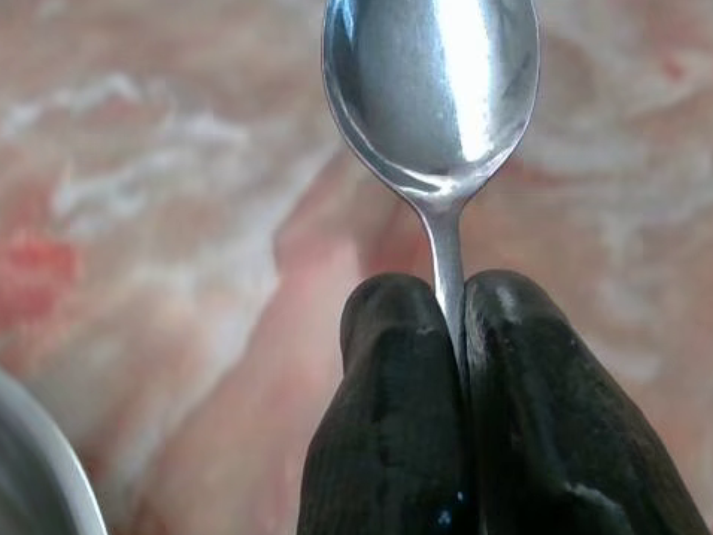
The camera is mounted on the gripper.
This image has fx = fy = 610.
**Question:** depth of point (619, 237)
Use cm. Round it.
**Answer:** 21 centimeters

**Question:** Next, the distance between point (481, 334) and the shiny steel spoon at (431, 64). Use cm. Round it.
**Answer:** 6 centimeters

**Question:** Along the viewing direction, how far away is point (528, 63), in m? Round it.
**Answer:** 0.12 meters

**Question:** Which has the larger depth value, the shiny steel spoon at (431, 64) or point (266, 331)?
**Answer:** point (266, 331)

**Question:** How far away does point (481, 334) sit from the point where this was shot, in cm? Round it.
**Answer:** 8 centimeters

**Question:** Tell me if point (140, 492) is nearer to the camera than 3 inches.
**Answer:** no

